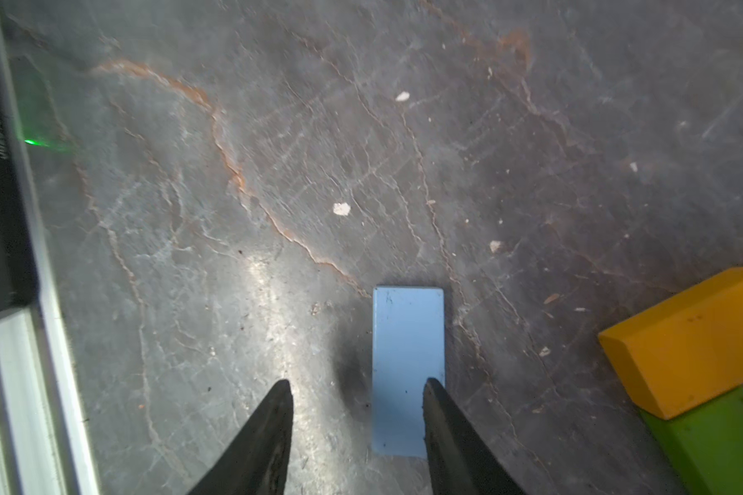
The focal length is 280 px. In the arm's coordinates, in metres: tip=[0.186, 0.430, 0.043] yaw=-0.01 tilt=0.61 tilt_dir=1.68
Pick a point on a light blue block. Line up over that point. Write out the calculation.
Light blue block: pixel (406, 346)
Where the gripper would land: (365, 373)
Offset right in the picture ≈ 0.017 m
Offset up in the picture ≈ 0.014 m
Picture right, in the arm's axes = (cos(yaw), sin(yaw)) = (cos(-0.01), sin(-0.01)) = (1.000, -0.010)
Picture up, in the arm's axes = (-sin(yaw), cos(yaw)) = (0.010, 1.000)
Move = offset right * picture right + offset up * picture up = 0.017 * (1.000, -0.010) + 0.014 * (0.010, 1.000) = (0.017, 0.014) m
Target = tip + move = (0.186, 0.430) + (0.017, 0.014) = (0.203, 0.444) m
Distance to move = sqrt(0.017^2 + 0.014^2) = 0.022 m
Lined up already (within 0.02 m)? 0.022 >= 0.02, so no
